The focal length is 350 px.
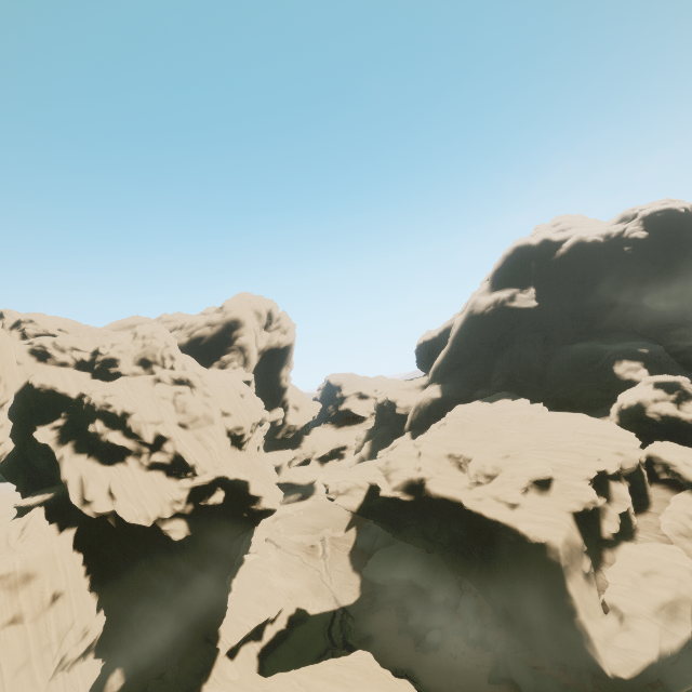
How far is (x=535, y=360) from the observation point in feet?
196

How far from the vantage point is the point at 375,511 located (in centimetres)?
4303

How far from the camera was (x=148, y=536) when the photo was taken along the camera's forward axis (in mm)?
37031

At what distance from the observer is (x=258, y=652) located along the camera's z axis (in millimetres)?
41312

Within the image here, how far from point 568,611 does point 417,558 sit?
23.5m

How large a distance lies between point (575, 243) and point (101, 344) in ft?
288

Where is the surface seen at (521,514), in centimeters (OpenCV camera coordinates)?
(1625, 1555, 3200)

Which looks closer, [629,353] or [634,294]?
[629,353]

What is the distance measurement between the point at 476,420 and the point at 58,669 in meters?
49.7

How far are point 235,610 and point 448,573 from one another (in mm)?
27988

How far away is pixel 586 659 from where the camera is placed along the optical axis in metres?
24.8

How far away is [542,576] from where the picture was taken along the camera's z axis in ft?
93.4

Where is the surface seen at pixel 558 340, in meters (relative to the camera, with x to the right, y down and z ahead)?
(38.74, -1.08, 63.09)

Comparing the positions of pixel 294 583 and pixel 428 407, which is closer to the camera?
pixel 294 583

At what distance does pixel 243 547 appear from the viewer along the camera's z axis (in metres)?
56.7

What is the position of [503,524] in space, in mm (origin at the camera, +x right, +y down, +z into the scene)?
(14536, 16534, 31969)

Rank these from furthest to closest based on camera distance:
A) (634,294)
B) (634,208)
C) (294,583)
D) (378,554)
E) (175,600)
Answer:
(634,208), (634,294), (294,583), (378,554), (175,600)

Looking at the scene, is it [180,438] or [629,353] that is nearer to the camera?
[180,438]

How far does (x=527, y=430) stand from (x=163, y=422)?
155ft

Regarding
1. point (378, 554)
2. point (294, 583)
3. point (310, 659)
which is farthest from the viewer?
point (294, 583)

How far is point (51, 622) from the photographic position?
1138 inches

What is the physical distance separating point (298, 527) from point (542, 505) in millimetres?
49089

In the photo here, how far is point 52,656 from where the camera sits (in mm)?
28281
